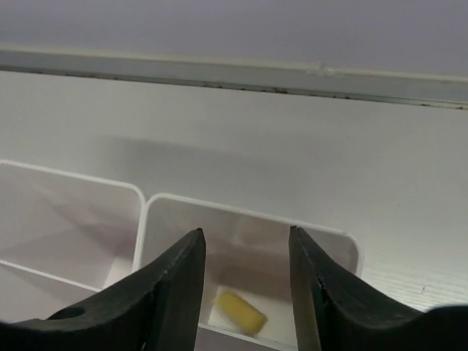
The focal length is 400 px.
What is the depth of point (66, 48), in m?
0.448
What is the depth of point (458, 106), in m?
0.325
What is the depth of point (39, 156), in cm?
38.6
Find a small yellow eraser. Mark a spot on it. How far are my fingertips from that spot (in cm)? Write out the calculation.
Where the fingertips would meet: at (246, 238), depth ~ 14.9 cm
Small yellow eraser: at (236, 309), depth ~ 27.9 cm
Forward = object depth - fingertip depth = 27.9 - 14.9 = 13.0 cm
Right of the fingertips ~ -1.1 cm
Down from the fingertips ~ 6.7 cm
Straight-line distance = sqrt(forward**2 + right**2 + down**2) = sqrt(13.0**2 + (-1.1)**2 + 6.7**2) = 14.7 cm
